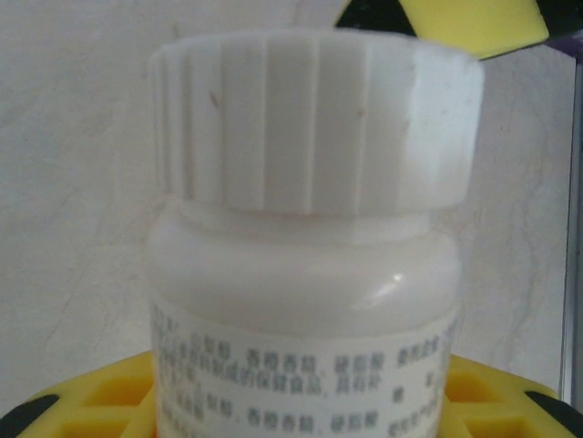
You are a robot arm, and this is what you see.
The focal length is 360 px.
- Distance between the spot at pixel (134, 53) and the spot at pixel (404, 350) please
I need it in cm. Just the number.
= 39.4
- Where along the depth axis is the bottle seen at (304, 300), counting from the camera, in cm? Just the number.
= 4.7
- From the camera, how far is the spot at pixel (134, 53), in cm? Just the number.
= 35.4
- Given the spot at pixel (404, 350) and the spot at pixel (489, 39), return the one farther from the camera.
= spot at pixel (489, 39)
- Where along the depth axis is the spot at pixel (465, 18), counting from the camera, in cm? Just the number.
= 9.6
